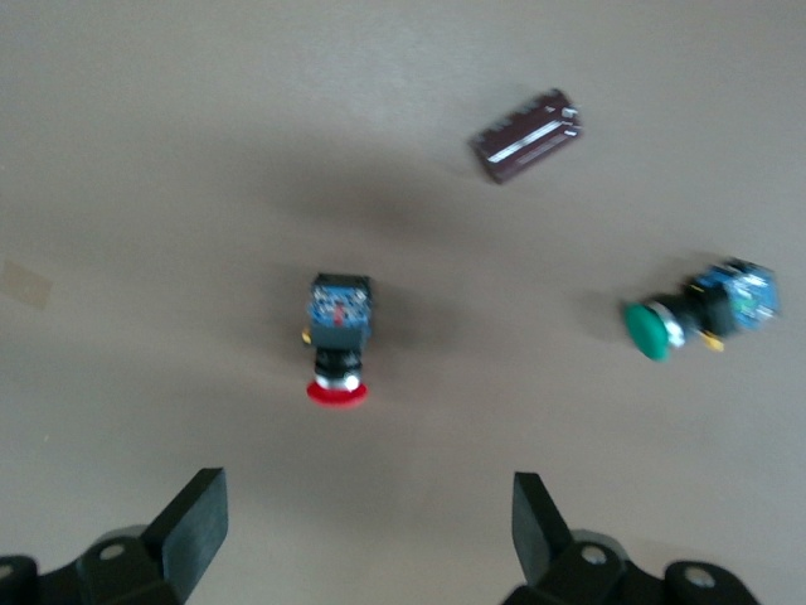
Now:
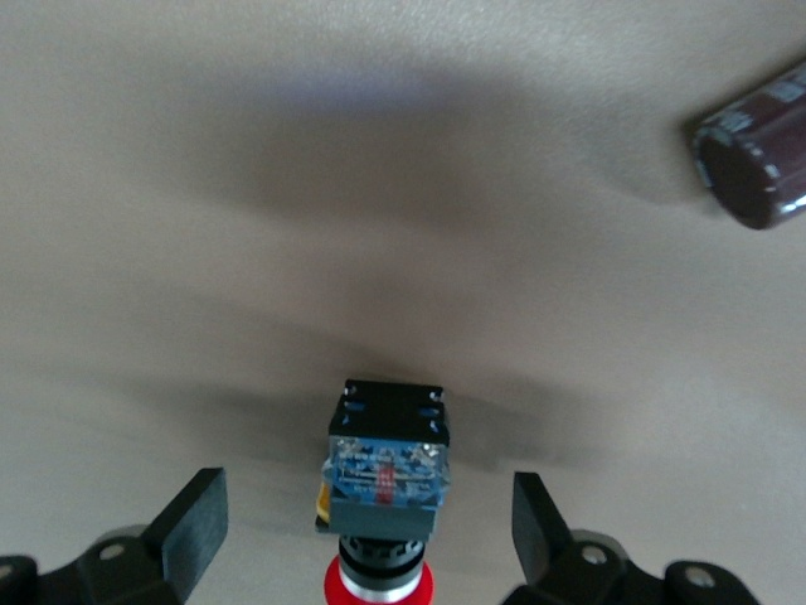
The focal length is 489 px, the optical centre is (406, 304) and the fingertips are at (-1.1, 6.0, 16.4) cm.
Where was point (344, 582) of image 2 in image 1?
[318, 382]
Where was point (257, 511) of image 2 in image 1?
[270, 360]
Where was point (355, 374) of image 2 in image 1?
[324, 270]
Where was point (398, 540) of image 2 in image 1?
[345, 349]
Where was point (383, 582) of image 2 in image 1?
[339, 375]
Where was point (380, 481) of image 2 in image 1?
[336, 313]
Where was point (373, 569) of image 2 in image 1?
[333, 367]
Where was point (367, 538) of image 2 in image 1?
[329, 349]
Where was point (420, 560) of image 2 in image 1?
[358, 368]
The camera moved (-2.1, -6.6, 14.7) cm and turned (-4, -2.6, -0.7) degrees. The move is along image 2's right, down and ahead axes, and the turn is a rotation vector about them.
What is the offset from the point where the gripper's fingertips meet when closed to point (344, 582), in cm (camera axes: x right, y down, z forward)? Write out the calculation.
Match in image 1: (318, 382)
Lens distortion: small
Corrected for the turn = (318, 382) rotated by (4, 2.6, 0.7) degrees = (341, 346)
Disparity in y = 346 - 582 = -236 px
Pixels from centre = 346 - 304 = 42 px
Depth = (focal length * move down - pixels from centre * move ahead) / disparity = (489 * (-6.6) - 42 * 14.7) / (-236) = (-3227.4 - 617.4) / (-236) = -3844.8 / (-236) = 16.3 cm
Right of the camera = (x - centre x) * depth / focal length = (344 - 406) * 16.3 / 489 = -2.1 cm
Down from the camera = (y - centre y) * depth / focal length = (582 - 304) * 16.3 / 489 = 9.3 cm
From the fingertips = (right, down, depth) - fingertips = (-2.1, 9.3, 16.3) - (-1.1, 6.0, 16.4) = (-1.0, 3.3, -0.1) cm
Between the fingers? no
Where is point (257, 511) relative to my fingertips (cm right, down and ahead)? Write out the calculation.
Match in image 1: (270, 360)
Lens distortion: small
Corrected for the turn = (270, 360) rotated by (4, 2.6, 0.7) degrees = (294, 324)
Disparity in y = 324 - 511 = -187 px
Pixels from centre = 324 - 304 = 20 px
Depth = (focal length * move down - pixels from centre * move ahead) / disparity = (489 * (-6.6) - 20 * 14.7) / (-187) = (-3227.4 - 294) / (-187) = -3521.4 / (-187) = 18.8 cm
Right of the camera = (x - centre x) * depth / focal length = (257 - 406) * 18.8 / 489 = -5.7 cm
Down from the camera = (y - centre y) * depth / focal length = (511 - 304) * 18.8 / 489 = 8.0 cm
From the fingertips = (right, down, depth) - fingertips = (-5.7, 8.0, 18.8) - (-1.1, 6.0, 16.4) = (-4.6, 2.0, 2.4) cm
Between the fingers? no
